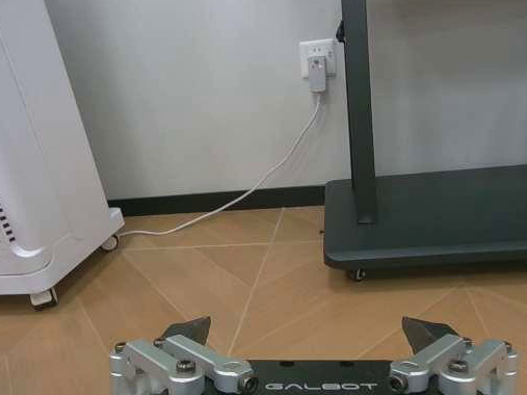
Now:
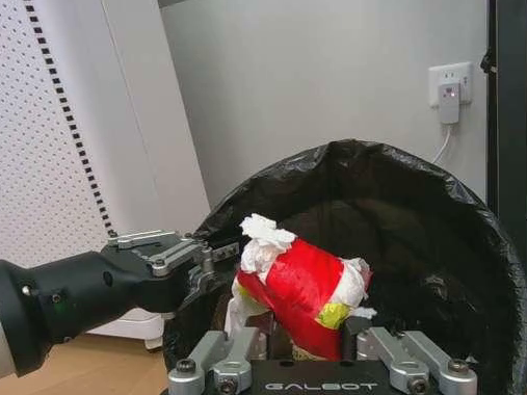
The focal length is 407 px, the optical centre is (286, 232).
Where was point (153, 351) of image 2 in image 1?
[40, 308]
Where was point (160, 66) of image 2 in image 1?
[36, 19]
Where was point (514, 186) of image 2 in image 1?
[363, 134]
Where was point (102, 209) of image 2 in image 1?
out of view
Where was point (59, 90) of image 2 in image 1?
out of view
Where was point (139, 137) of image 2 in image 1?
[15, 87]
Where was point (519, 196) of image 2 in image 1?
[367, 143]
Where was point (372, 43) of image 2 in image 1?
[249, 17]
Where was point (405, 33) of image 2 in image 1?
[278, 11]
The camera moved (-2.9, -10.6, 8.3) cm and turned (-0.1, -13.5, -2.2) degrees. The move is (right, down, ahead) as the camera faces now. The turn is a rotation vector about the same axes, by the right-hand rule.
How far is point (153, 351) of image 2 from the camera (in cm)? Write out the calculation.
Match in image 1: (40, 308)
Lens distortion: small
With the camera's turn undone = (40, 308) rotated by (0.1, 13.5, 2.2) degrees = (154, 293)
Shift in y = 293 − 351 = -58 px
Pixels from centre = 293 − 232 = 61 px
Depth = (focal length × move down − pixels from centre × move ahead) ÷ shift = (407 × (-10.6) − 61 × 8.3) ÷ (-58) = (-4314.2 − 506.3) ÷ (-58) = -4820.5 ÷ (-58) = 83.1 cm
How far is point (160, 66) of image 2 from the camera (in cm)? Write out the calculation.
Match in image 1: (36, 19)
Lens distortion: small
With the camera's turn undone = (36, 19) rotated by (0.1, 13.5, 2.2) degrees = (160, 33)
Shift in y = 33 − 66 = -33 px
Pixels from centre = 33 − 232 = -199 px
Depth = (focal length × move down − pixels from centre × move ahead) ÷ shift = (407 × (-10.6) − (-199) × 8.3) ÷ (-33) = (-4314.2 − (-1651.7)) ÷ (-33) = -2662.5 ÷ (-33) = 80.7 cm
